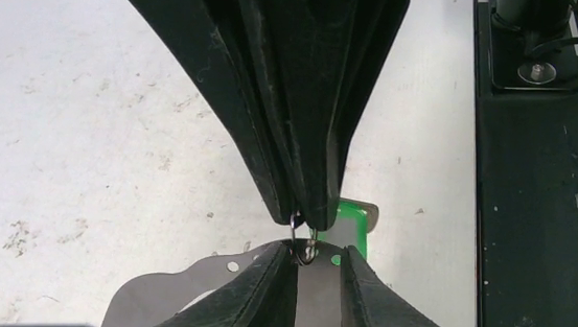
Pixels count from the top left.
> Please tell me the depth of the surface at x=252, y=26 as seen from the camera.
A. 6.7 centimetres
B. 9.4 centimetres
B. 9.4 centimetres
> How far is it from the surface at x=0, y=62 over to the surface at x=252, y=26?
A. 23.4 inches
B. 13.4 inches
A. 23.4 inches
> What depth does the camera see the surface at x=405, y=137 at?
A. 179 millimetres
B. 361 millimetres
B. 361 millimetres
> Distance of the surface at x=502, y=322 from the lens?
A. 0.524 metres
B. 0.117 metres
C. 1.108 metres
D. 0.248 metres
D. 0.248 metres
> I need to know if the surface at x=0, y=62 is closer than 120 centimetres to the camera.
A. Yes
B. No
A. Yes
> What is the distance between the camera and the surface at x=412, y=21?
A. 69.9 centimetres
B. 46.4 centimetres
B. 46.4 centimetres
